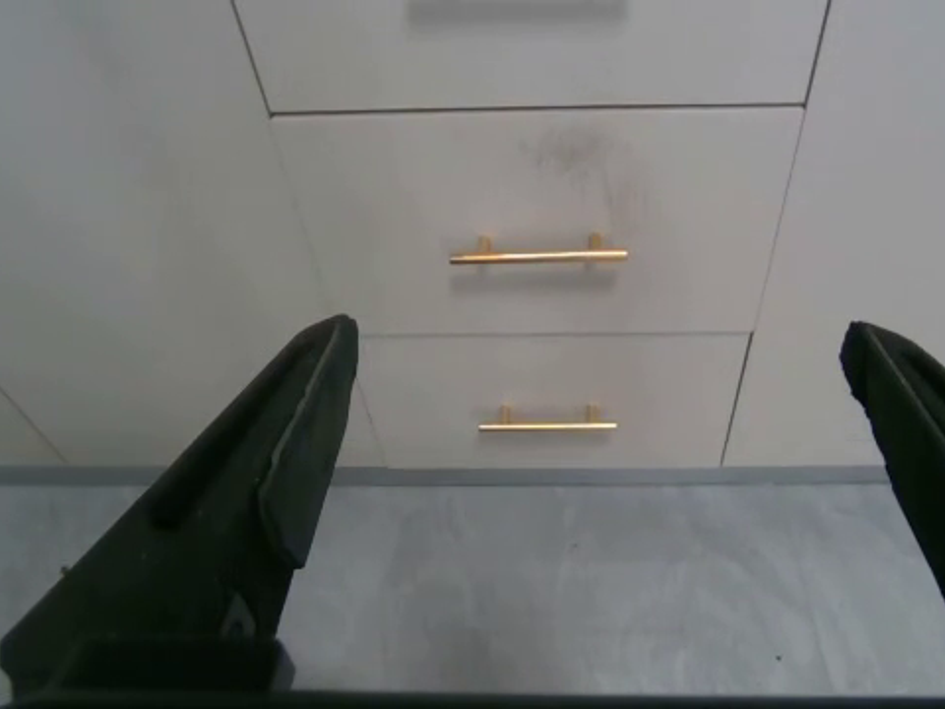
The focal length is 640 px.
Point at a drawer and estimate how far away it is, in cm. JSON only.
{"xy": [353, 56], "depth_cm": 45.7}
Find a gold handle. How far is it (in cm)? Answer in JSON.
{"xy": [593, 255], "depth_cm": 55.8}
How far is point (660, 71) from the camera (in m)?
0.47
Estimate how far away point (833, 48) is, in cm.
45.0
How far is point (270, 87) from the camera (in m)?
0.47
